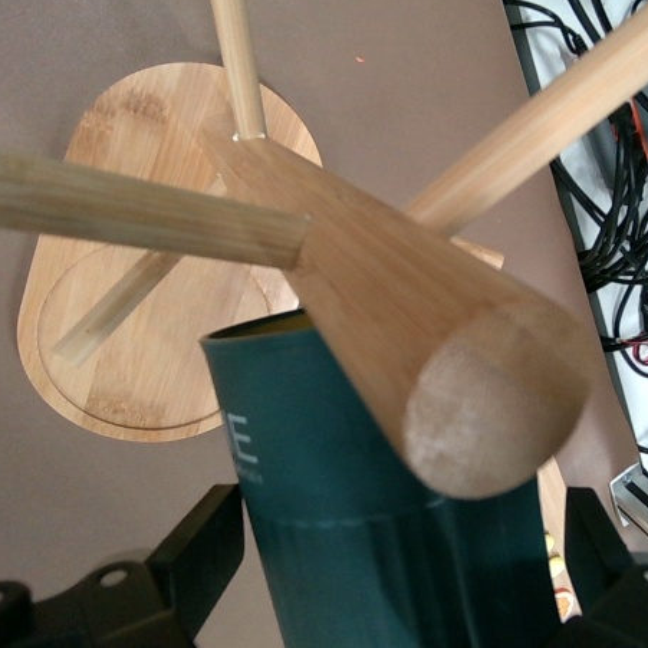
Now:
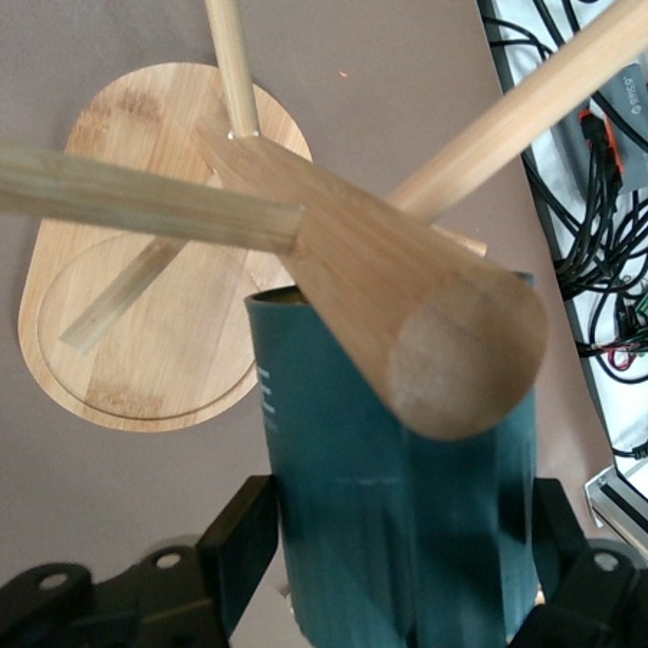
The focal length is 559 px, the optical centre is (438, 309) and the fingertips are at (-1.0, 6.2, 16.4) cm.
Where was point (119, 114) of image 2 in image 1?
[124, 115]
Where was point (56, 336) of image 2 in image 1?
[52, 345]
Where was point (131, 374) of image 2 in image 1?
[133, 382]
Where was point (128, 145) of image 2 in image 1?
[132, 147]
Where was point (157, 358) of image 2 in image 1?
[159, 366]
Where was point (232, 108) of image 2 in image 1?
[237, 109]
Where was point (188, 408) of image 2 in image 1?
[191, 418]
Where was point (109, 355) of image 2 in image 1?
[111, 363]
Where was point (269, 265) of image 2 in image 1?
[276, 272]
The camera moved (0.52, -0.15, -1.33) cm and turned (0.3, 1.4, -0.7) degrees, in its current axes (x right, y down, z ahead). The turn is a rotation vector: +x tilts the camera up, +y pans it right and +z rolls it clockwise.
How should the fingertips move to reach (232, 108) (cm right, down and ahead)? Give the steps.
Same point in image 1: (237, 109)
Lens distortion: small
With the camera's turn undone = (237, 109) rotated by (-0.3, -1.4, 0.7) degrees = (224, 108)
Disparity in x = 224 - 232 = -8 px, too small to triangulate
Depth by eye ~ 23.1 cm
Right of the camera = (x - centre x) * depth / focal length = (232 - 438) * 23.1 / 559 = -8.5 cm
Down from the camera = (y - centre y) * depth / focal length = (108 - 309) * 23.1 / 559 = -8.3 cm
Offset = (right, down, depth) - fingertips = (-8.5, -8.3, 23.1) - (-1.0, 6.2, 16.4) = (-7.5, -14.5, 6.7) cm
Would closing now pinch that exact spot? no
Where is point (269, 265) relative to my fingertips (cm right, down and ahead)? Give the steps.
Same point in image 1: (276, 272)
Lens distortion: small
With the camera's turn undone = (276, 272) rotated by (-0.3, -1.4, 0.7) degrees = (262, 273)
Disparity in y = 273 - 265 = 8 px, too small to triangulate
Depth by eye ~ 34.1 cm
Right of the camera = (x - centre x) * depth / focal length = (269 - 438) * 34.1 / 559 = -10.3 cm
Down from the camera = (y - centre y) * depth / focal length = (265 - 309) * 34.1 / 559 = -2.7 cm
Offset = (right, down, depth) - fingertips = (-10.3, -2.7, 34.1) - (-1.0, 6.2, 16.4) = (-9.3, -8.9, 17.7) cm
Would closing now pinch that exact spot? no
